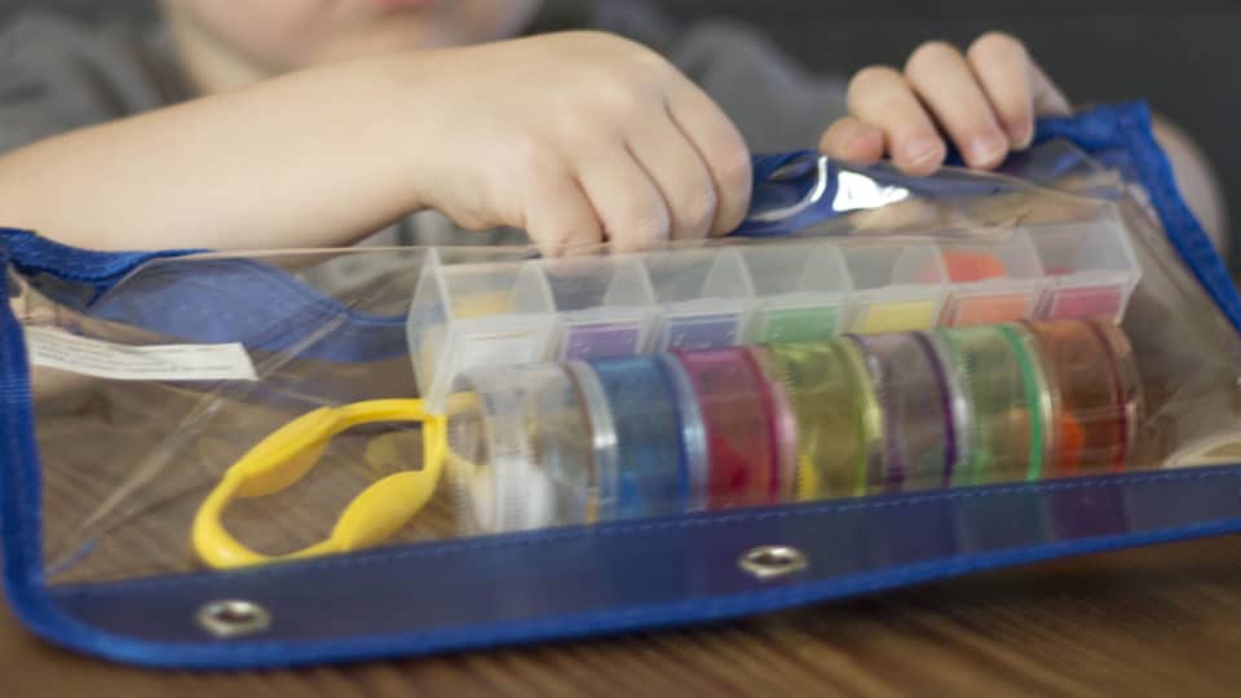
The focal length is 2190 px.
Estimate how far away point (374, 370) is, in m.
0.470
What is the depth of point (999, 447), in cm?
44.0
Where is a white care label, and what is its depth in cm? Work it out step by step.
Location: (137, 358)
Endpoints: (26, 345), (254, 369)
Apparent size = sqrt((254 - 26)^2 + (369 - 345)^2) = 229 px
Actual size: about 4.8 cm
Depth = focal length * actual size / apparent size = 2190 * 4.8 / 229 = 45.9 cm
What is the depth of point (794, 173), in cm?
52.4
